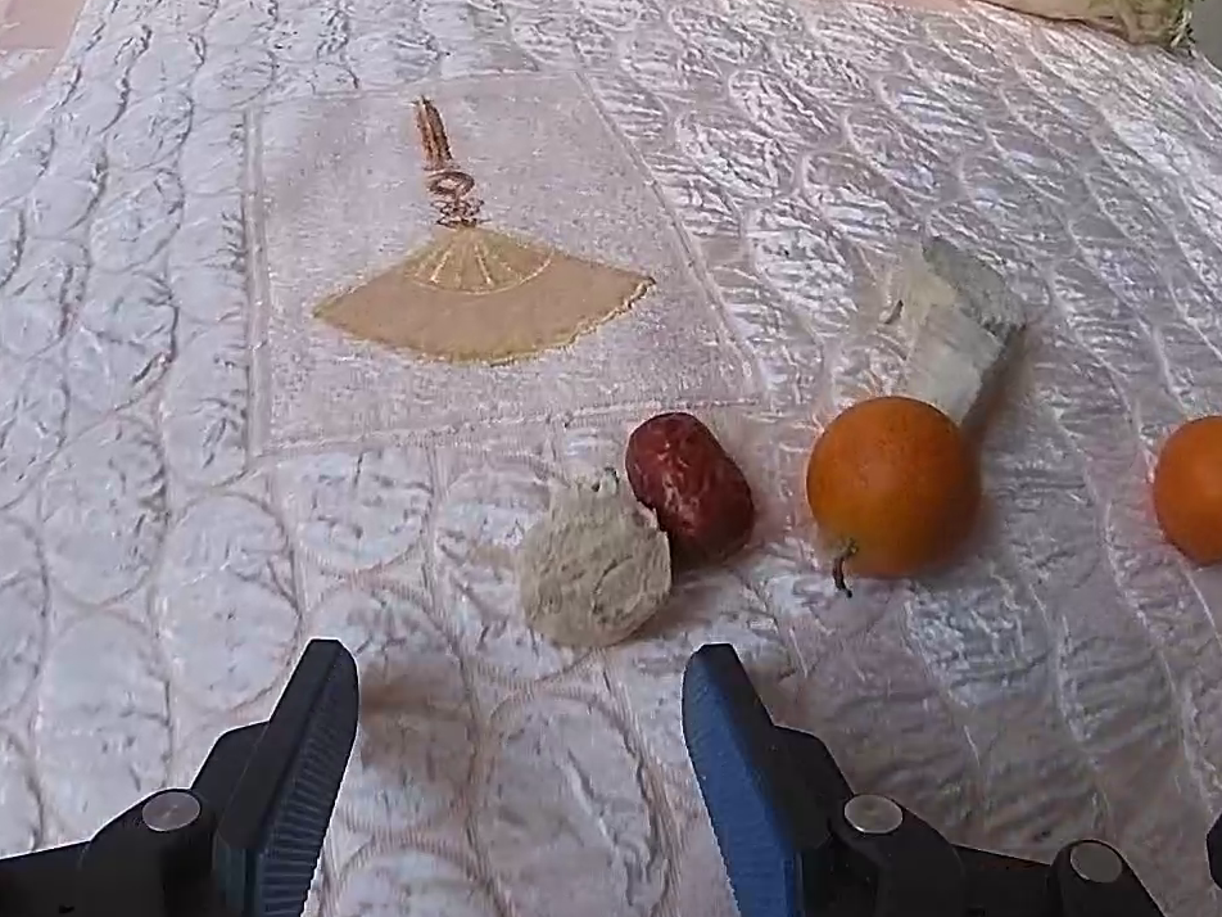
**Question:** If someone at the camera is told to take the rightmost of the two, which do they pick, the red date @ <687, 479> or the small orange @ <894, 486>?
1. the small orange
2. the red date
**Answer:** 1

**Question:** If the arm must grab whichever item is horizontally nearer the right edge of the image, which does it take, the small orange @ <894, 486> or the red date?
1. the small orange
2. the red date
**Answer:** 1

